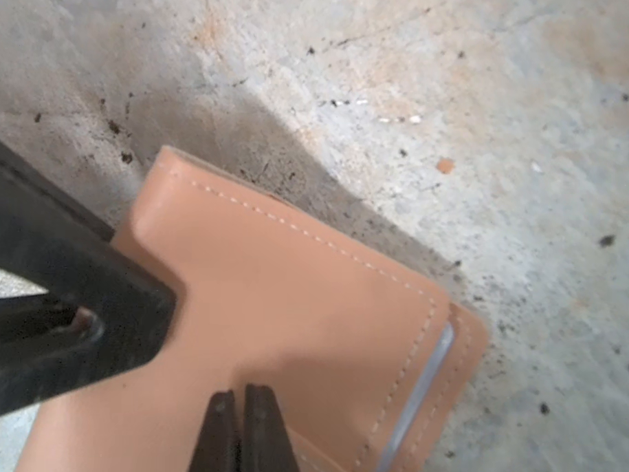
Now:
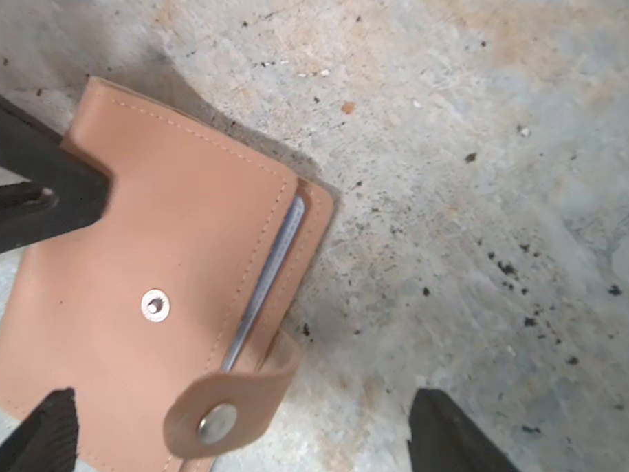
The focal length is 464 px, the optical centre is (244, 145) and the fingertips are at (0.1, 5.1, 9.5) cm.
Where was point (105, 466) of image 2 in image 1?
out of view
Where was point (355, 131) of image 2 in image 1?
[453, 195]
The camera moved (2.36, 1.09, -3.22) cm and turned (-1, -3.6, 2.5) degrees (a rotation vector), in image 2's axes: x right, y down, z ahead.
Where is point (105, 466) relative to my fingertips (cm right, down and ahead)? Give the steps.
Same point in image 1: out of view, so can't triangulate
Depth ≈ 14.7 cm
Right of the camera ≈ -4.4 cm
Down from the camera ≈ 9.4 cm
Offset = (right, down, depth) - fingertips = (-4.4, 9.4, 14.7) - (0.1, 5.1, 9.5) = (-4.5, 4.3, 5.2) cm
If I closed now, would that point be between the fingertips? no
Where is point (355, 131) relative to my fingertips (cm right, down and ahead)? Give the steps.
Same point in image 1: (453, 195)
Lens distortion: small
Without the rotation = (453, 195) rotated by (1, 3.6, -2.5) degrees = (491, 178)
Parallax in x = 491 - 355 = 136 px
Pixels from centre = 491 - 244 = 247 px
Depth = (focal length · move right - pixels from centre · move ahead) / parallax = (464 · 2.36 - 247 · (-3.22)) / 136 = (1095.04 - (-795.34)) / 136 = 1890.38 / 136 = 13.9 cm
Right of the camera = (x - centre x) · depth / focal length = (355 - 244) · 13.9 / 464 = 3.3 cm
Down from the camera = (y - centre y) · depth / focal length = (131 - 145) · 13.9 / 464 = -0.4 cm
Offset = (right, down, depth) - fingertips = (3.3, -0.4, 13.9) - (0.1, 5.1, 9.5) = (3.2, -5.5, 4.4) cm
If I closed now, would that point be between the fingertips? no
